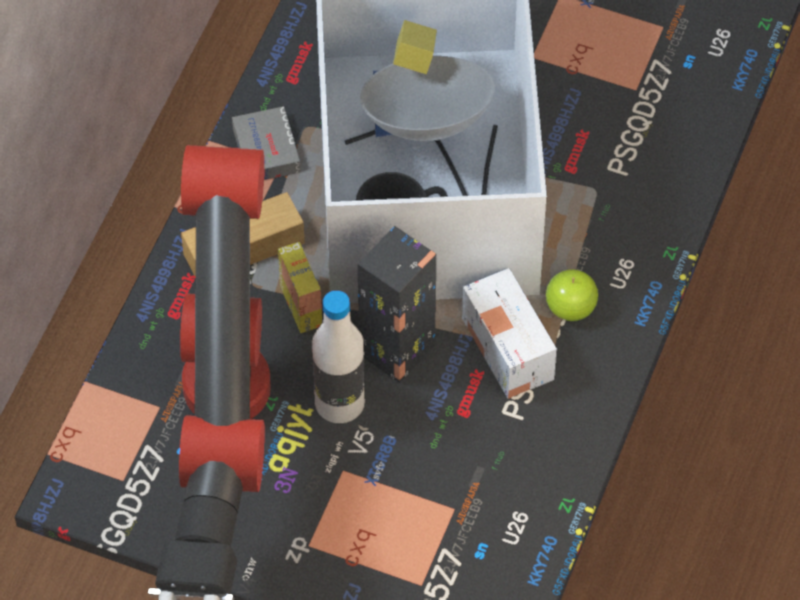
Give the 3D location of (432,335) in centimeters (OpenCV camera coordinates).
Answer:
(4.0, 4.3, 386.9)

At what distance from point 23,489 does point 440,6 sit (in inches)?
38.66

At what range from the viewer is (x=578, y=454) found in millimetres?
3818

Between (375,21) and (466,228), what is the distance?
1.294 feet

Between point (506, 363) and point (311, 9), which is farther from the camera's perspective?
point (311, 9)

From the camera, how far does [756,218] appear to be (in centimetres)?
474.0

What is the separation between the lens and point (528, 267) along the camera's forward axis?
3.882m

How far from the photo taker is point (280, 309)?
12.883ft

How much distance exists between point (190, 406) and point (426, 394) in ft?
0.943

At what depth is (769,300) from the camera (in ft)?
15.300

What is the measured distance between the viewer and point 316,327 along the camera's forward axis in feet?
12.827

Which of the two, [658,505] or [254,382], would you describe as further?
[658,505]

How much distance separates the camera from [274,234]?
3.928 metres

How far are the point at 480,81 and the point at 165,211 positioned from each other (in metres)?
0.917

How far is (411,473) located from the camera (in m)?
3.805

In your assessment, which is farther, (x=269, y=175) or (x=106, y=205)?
(x=106, y=205)

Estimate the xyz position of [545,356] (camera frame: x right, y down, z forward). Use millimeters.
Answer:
(175, 68, 3813)
